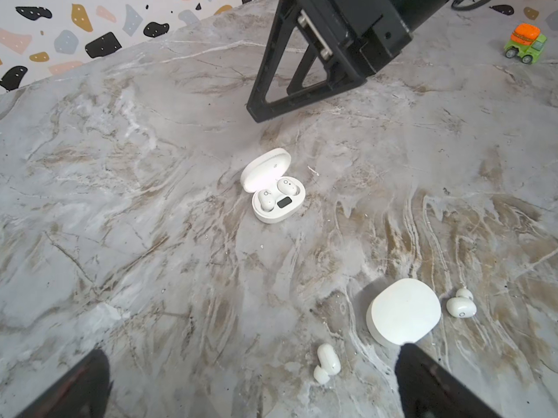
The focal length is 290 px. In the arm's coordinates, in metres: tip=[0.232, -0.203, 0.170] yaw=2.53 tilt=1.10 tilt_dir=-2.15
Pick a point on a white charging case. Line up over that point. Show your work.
White charging case: at (261, 176)
Going straight down, the gripper lands at: (258, 404)
Offset right in the image ~ 0.007 m
Offset up in the image ~ 0.185 m
Image right, in the arm's axes = (cos(yaw), sin(yaw)) = (cos(2.53), sin(2.53)) = (-0.819, 0.574)
Image up, in the arm's axes = (-sin(yaw), cos(yaw)) = (-0.574, -0.819)
Move = offset right * image right + offset up * image up = 0.007 * (-0.819, 0.574) + 0.185 * (-0.574, -0.819) = (-0.112, -0.147) m
Goal = tip + move = (0.232, -0.203) + (-0.112, -0.147) = (0.120, -0.350) m
Length of the move = sqrt((-0.112)**2 + (-0.147)**2) = 0.185 m
Lined up before the move (within 0.02 m)? 0.185 >= 0.02, so no
